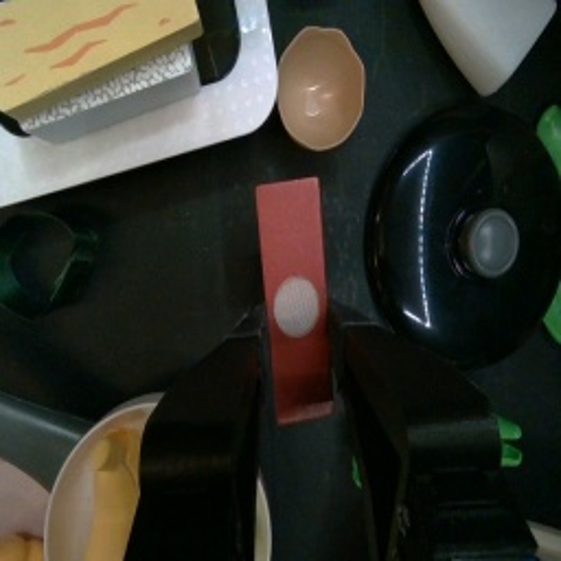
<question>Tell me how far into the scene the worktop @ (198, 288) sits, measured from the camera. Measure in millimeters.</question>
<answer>About 200 mm</answer>
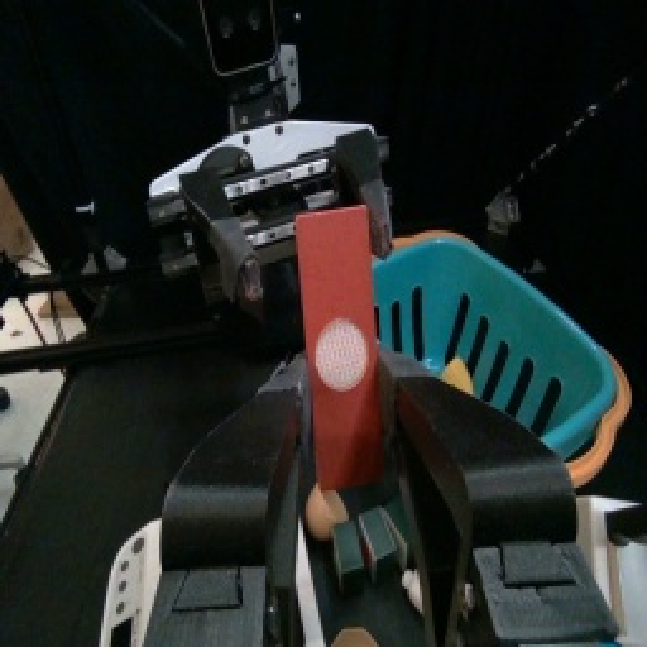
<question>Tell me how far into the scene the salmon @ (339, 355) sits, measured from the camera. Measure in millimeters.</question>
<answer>About 131 mm</answer>
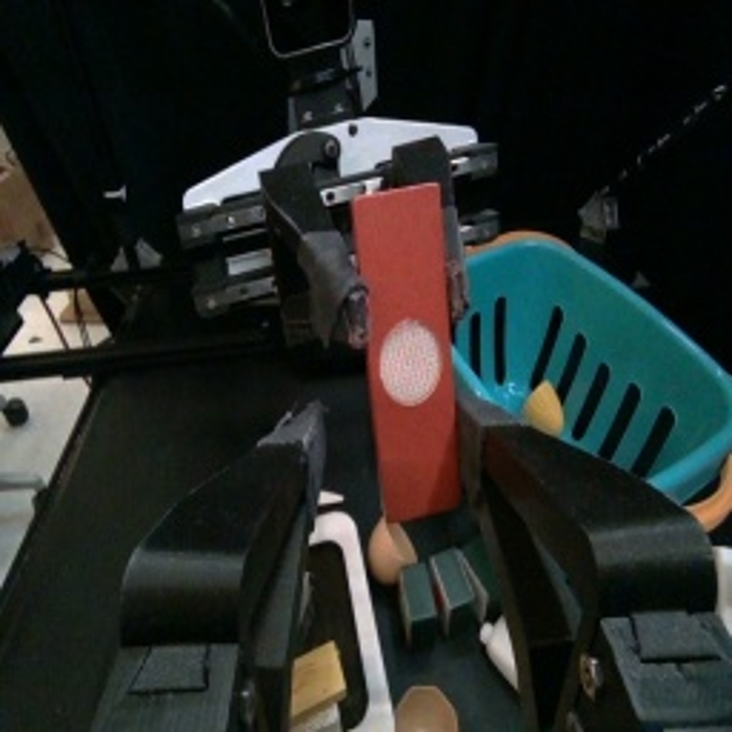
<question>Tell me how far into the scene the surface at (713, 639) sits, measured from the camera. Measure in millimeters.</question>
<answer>About 69 mm</answer>
